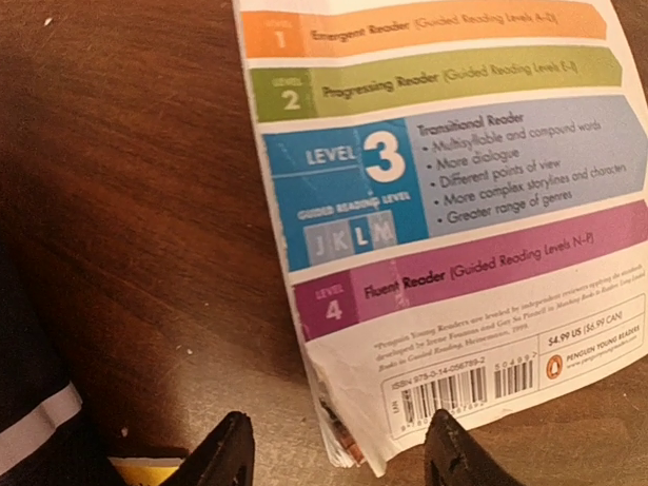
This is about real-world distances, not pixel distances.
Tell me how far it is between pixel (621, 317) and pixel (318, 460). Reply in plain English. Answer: The real-world distance between pixel (621, 317) and pixel (318, 460) is approximately 12.5 centimetres.
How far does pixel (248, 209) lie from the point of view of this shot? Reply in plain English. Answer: The photo places pixel (248, 209) at a depth of 10.8 centimetres.
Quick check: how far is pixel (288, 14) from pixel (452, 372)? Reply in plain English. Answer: Measured point to point, pixel (288, 14) and pixel (452, 372) are 12.2 centimetres apart.
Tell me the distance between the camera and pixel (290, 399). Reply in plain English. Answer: Relative to the camera, pixel (290, 399) sits at a depth of 11.2 centimetres.
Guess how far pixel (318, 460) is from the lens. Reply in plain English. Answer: Measured from the camera, pixel (318, 460) is 11.4 centimetres away.
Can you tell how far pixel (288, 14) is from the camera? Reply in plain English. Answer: Measured from the camera, pixel (288, 14) is 9.1 centimetres away.
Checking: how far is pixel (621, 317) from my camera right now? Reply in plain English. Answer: Measured from the camera, pixel (621, 317) is 10.0 centimetres away.
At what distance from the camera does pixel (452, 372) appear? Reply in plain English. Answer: The z-distance from the camera to pixel (452, 372) is 10.4 centimetres.
